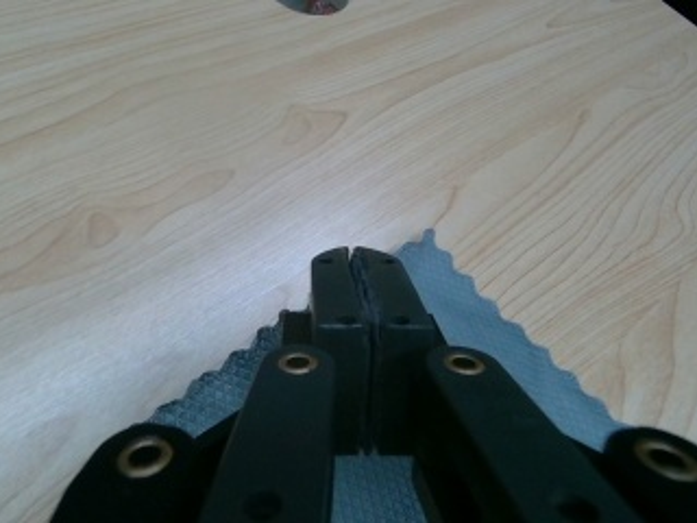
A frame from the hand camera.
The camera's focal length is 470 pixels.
Prompt: Estimate depth: the cloth seen at 484,327. In centimetres, please.
Response: Around 19.3 cm

Prompt: Which has more distance from the camera: the surface at 641,456 or the surface at 573,49?
Response: The surface at 573,49

Prompt: Depth check: which is nearer the camera, the surface at 5,151 or the surface at 654,258?
Response: The surface at 5,151

